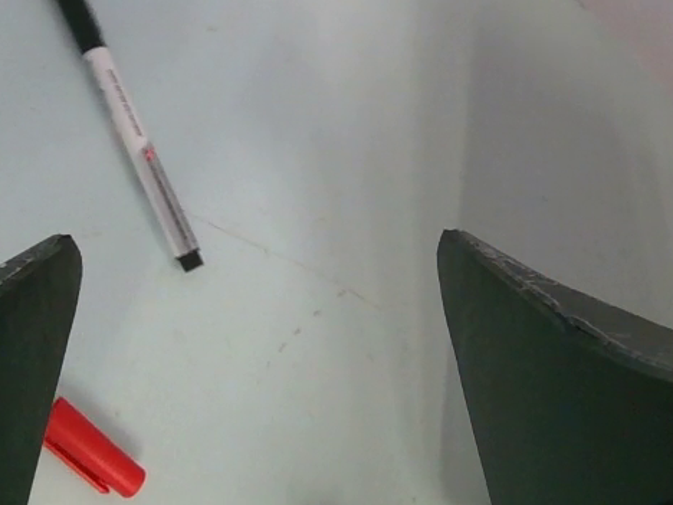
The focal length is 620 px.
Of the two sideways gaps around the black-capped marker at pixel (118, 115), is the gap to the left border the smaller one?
yes
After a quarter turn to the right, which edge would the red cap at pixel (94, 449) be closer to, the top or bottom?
top
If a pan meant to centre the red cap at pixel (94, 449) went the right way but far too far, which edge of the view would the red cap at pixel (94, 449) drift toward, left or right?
right
